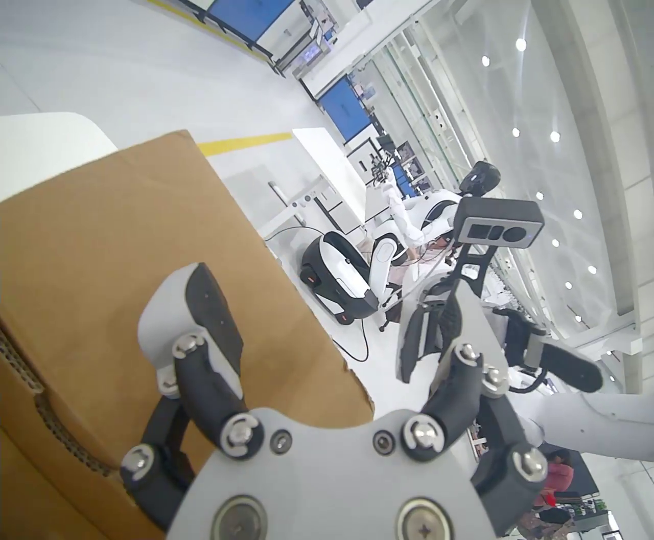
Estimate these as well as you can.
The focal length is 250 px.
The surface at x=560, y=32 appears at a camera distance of 14.7 feet.
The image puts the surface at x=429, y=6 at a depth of 17.0 feet.
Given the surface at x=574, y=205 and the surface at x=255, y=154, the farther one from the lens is the surface at x=574, y=205.
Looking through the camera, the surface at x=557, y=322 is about 23.4 feet away.
